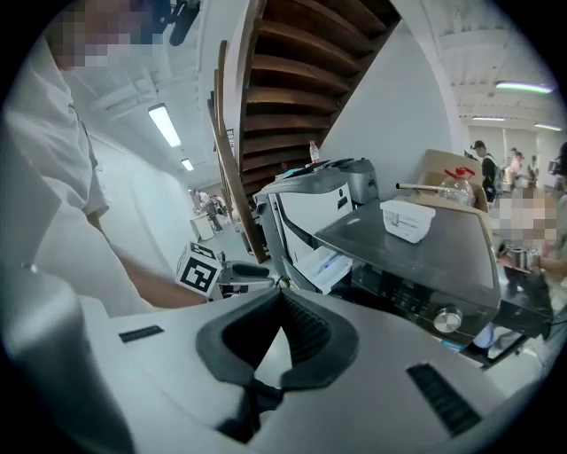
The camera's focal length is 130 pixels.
Q: Is the camera closer to the drawer located at [322, 263] than to the spot at pixel [217, 231]?
[A] Yes [B] No
A: [A] Yes
Q: Is the camera closer to the spot at pixel [383, 161] than to the spot at pixel [252, 228]?
[A] Yes [B] No
A: [A] Yes
Q: Is the camera closer to the spot at pixel [343, 205] than to the spot at pixel [189, 168]?
[A] Yes [B] No
A: [A] Yes
Q: Is the camera closer to the spot at pixel [289, 213] than to the spot at pixel [276, 144]?
[A] Yes [B] No
A: [A] Yes
Q: I need the actual distance from the drawer located at [322, 263] to the spot at pixel [383, 161], not the on-screen one.
[A] 3.18 m [B] 0.72 m [C] 6.71 m [D] 1.51 m
A: [D] 1.51 m
Q: What distance separates the spot at pixel [189, 168] from the spot at pixel [343, 205]?
[A] 4.21 m [B] 2.71 m
A: [A] 4.21 m
